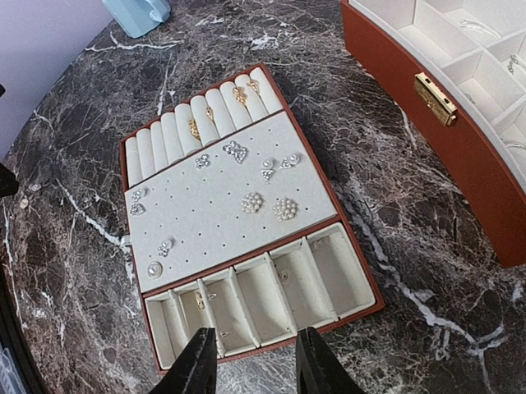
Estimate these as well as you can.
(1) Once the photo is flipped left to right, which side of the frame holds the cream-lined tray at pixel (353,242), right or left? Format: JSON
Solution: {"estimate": "left"}
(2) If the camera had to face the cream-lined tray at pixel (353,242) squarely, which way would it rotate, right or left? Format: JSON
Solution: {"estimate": "right"}
